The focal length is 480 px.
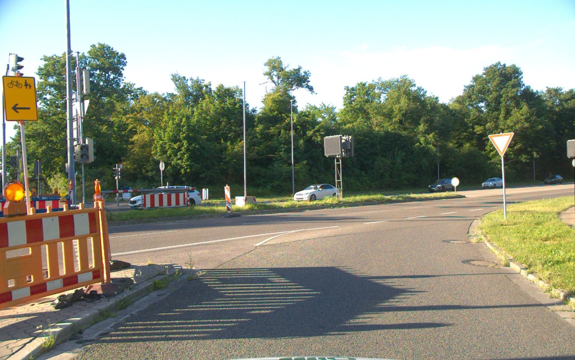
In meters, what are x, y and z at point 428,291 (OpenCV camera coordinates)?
(1.89, 1.52, 6.72)

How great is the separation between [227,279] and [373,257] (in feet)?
11.1

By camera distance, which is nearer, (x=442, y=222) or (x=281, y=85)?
(x=442, y=222)

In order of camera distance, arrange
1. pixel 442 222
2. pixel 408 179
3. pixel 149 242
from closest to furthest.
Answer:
pixel 149 242, pixel 442 222, pixel 408 179

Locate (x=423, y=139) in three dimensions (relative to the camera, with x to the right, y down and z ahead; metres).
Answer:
(19.52, -5.38, 71.62)

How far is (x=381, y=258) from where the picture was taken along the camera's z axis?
375 inches

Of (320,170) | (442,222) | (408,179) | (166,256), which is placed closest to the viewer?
(166,256)

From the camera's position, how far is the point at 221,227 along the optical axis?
16.3 meters

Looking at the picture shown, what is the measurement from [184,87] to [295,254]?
7326 centimetres

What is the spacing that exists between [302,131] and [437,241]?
49.9 m

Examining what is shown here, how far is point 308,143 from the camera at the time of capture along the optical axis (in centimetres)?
6066

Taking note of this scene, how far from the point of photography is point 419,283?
7.15m

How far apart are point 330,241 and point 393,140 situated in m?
62.3

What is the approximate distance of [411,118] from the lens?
74988 millimetres

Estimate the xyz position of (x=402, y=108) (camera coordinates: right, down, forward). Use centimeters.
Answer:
(1594, -946, 7023)

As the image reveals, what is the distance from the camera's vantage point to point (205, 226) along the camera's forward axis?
660 inches

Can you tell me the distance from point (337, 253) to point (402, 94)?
217 ft

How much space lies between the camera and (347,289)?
6772mm

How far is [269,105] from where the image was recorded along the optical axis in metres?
61.9

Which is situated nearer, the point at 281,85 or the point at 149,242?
the point at 149,242

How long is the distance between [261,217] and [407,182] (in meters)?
52.0

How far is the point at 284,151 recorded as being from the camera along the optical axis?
57491 mm

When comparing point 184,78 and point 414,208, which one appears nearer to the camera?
point 414,208
